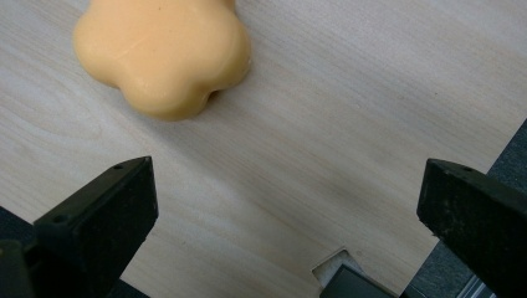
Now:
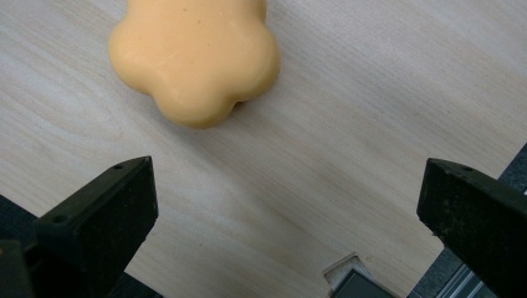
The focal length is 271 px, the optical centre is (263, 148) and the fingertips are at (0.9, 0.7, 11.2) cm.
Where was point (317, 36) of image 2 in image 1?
[293, 22]
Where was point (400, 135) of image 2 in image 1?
[386, 121]
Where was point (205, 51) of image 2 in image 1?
[167, 38]
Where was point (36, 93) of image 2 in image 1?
[16, 95]
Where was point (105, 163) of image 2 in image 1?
[86, 162]
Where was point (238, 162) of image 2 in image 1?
[217, 155]
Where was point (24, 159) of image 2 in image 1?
[7, 161]
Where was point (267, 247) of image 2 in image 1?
[253, 244]
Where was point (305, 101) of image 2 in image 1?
[283, 89]
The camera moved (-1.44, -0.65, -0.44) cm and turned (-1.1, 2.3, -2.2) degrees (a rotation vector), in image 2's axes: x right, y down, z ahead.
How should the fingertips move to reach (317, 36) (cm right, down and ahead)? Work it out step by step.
In image 1: (293, 22)
Lens distortion: small
Without the rotation = (293, 22) rotated by (1.1, -2.3, 2.2) degrees = (287, 17)
Parallax in x = 287 - 317 = -30 px
Pixels from centre = 287 - 263 = 24 px
Depth = (focal length * move right - pixels from centre * move ahead) / parallax = (271 * (-1.44) - 24 * (-0.44)) / (-30) = (-390.24 - (-10.56)) / (-30) = -379.68 / (-30) = 12.7 cm
Right of the camera = (x - centre x) * depth / focal length = (317 - 263) * 12.7 / 271 = 2.5 cm
Down from the camera = (y - centre y) * depth / focal length = (36 - 148) * 12.7 / 271 = -5.2 cm
Offset = (right, down, depth) - fingertips = (2.5, -5.2, 12.7) - (0.9, 0.7, 11.2) = (1.6, -5.9, 1.5) cm
Between the fingers? no
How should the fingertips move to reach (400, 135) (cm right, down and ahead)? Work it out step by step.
In image 1: (386, 121)
Lens distortion: small
Without the rotation = (386, 121) rotated by (1.1, -2.3, 2.2) degrees = (374, 121)
Parallax in x = 374 - 400 = -26 px
Pixels from centre = 374 - 263 = 111 px
Depth = (focal length * move right - pixels from centre * move ahead) / parallax = (271 * (-1.44) - 111 * (-0.44)) / (-26) = (-390.24 - (-48.84)) / (-26) = -341.4 / (-26) = 13.1 cm
Right of the camera = (x - centre x) * depth / focal length = (400 - 263) * 13.1 / 271 = 6.6 cm
Down from the camera = (y - centre y) * depth / focal length = (135 - 148) * 13.1 / 271 = -0.6 cm
Offset = (right, down, depth) - fingertips = (6.6, -0.6, 13.1) - (0.9, 0.7, 11.2) = (5.7, -1.3, 1.9) cm
Between the fingers? no
